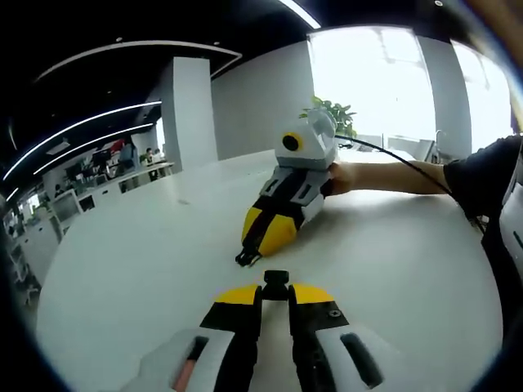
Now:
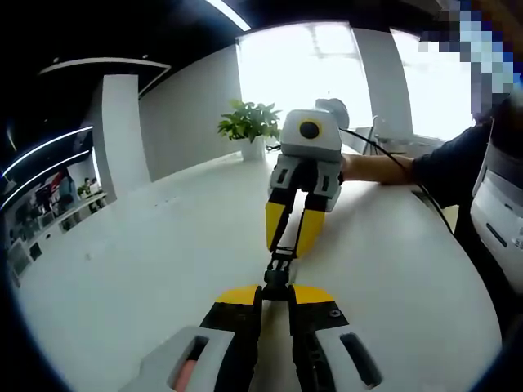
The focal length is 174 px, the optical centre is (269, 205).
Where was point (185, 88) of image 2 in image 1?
[258, 76]
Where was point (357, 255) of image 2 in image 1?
[408, 222]
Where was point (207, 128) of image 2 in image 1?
[278, 115]
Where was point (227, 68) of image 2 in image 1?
[299, 61]
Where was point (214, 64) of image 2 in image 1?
[286, 57]
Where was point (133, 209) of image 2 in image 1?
[220, 175]
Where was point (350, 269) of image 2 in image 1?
[403, 227]
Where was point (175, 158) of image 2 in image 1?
[244, 140]
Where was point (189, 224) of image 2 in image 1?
hidden
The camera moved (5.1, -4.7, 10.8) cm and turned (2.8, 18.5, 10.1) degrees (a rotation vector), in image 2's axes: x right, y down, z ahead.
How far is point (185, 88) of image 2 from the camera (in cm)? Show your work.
In image 1: (258, 76)
Lens distortion: too large to triangulate
Estimated depth: about 204.3 cm
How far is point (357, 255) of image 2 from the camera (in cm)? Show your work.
In image 1: (408, 222)
Lens distortion: too large to triangulate
Estimated depth: about 16.3 cm
